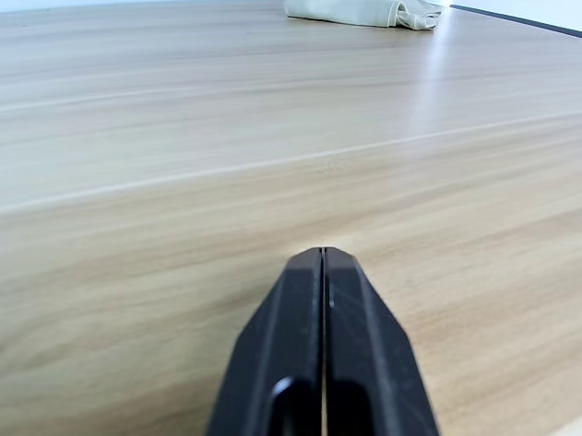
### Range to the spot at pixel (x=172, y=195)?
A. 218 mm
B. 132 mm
B

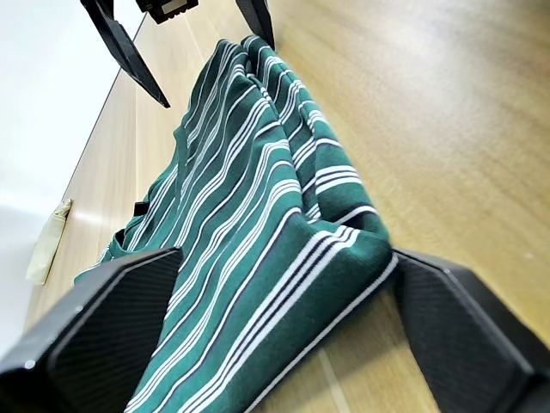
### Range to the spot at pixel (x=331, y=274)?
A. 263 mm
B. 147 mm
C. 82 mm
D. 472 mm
C

